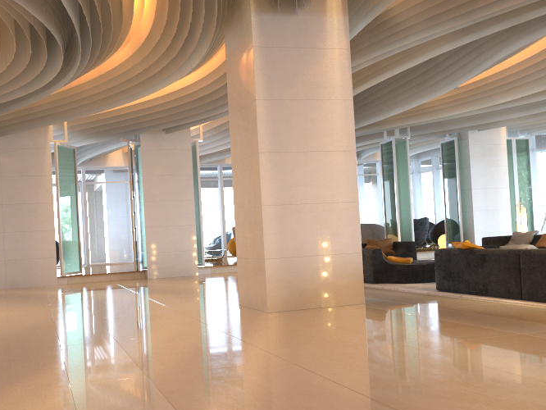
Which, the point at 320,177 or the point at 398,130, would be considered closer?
the point at 320,177

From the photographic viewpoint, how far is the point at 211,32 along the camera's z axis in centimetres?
958

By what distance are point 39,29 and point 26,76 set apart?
2845mm

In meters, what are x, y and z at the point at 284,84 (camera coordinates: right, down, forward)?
(0.14, -1.43, 8.68)

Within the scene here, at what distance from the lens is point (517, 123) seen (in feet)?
64.2

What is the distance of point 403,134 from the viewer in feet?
69.0

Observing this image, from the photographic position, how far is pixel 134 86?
43.1ft

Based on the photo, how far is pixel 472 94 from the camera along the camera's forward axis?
1631 cm

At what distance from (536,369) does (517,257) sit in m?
3.93

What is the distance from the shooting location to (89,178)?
81.2 ft

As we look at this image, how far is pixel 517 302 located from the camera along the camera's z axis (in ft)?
26.1

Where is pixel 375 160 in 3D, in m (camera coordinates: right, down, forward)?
(3.87, -1.69, 27.57)

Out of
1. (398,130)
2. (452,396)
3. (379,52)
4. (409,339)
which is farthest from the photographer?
(398,130)

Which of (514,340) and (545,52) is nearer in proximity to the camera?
(514,340)

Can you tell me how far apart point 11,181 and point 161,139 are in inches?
142

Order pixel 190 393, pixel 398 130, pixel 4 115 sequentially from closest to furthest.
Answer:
1. pixel 190 393
2. pixel 4 115
3. pixel 398 130

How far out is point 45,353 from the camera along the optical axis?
6.18 m

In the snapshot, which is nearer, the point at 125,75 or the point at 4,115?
the point at 125,75

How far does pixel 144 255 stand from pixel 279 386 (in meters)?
13.9

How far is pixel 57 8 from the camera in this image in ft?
29.3

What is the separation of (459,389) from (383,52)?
24.9 ft

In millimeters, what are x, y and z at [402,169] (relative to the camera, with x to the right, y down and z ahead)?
(3669, -1004, 20542)

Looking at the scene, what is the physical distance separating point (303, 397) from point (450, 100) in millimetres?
13812
